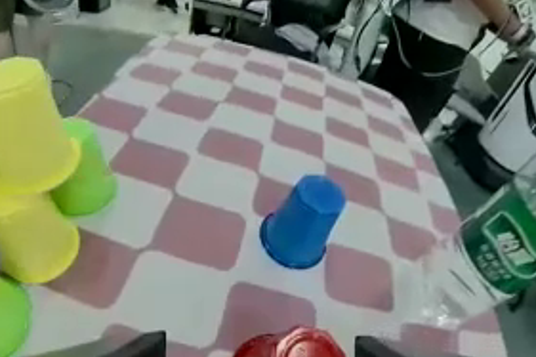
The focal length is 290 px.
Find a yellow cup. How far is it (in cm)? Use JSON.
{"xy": [35, 157], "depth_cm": 16.2}
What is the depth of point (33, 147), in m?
0.158
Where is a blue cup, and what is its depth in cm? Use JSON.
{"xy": [296, 231], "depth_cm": 24.4}
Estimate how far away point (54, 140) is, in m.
0.172
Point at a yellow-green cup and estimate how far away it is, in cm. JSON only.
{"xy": [90, 191], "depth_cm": 24.8}
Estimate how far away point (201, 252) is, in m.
0.260
